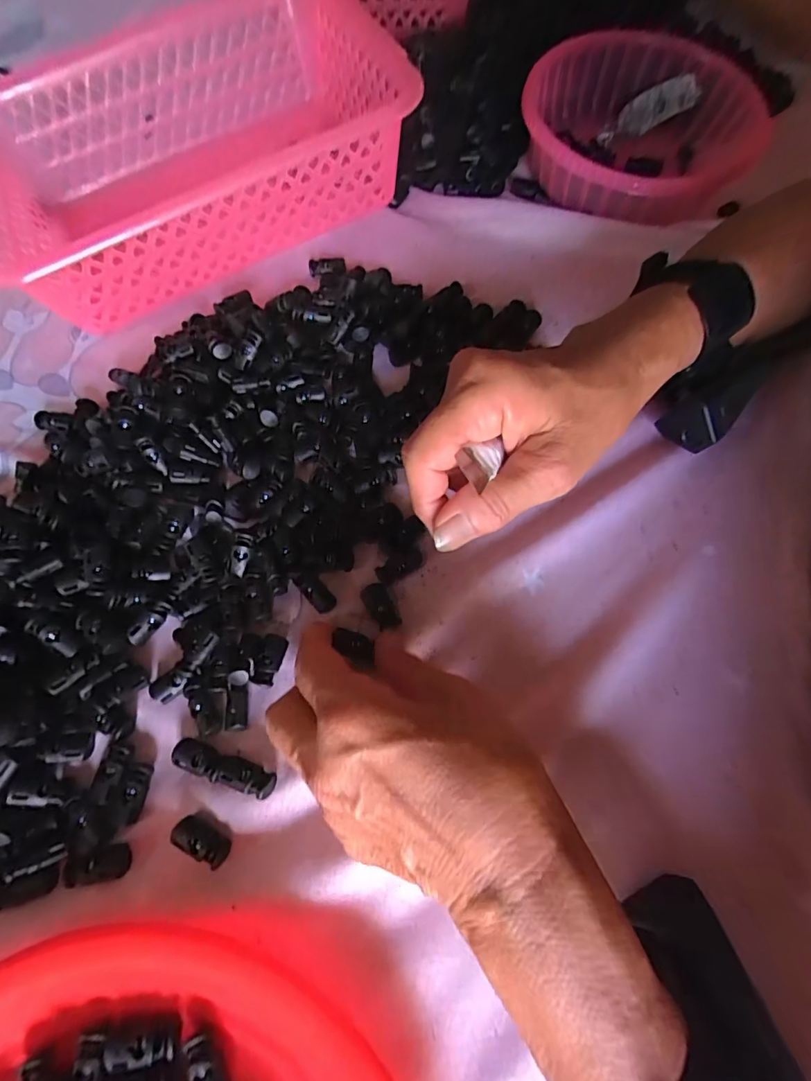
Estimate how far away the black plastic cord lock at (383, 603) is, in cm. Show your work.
Edges: (372, 583), (390, 629)
Physical size ~ 2.8 cm
Size in the image = sqrt((390 - 372)**2 + (629 - 583)**2) = 49 px
Focal length ~ 480 px
Depth = focal length * physical size / size in the image = 480 * 2.8 / 49 = 27.4 cm
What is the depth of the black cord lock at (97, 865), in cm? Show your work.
Edges: (63, 872), (132, 857)
Physical size ~ 3.4 cm
Size in the image = sqrt((132 - 63)**2 + (872 - 857)**2) = 71 px
Depth = focal length * physical size / size in the image = 480 * 3.4 / 71 = 23.0 cm
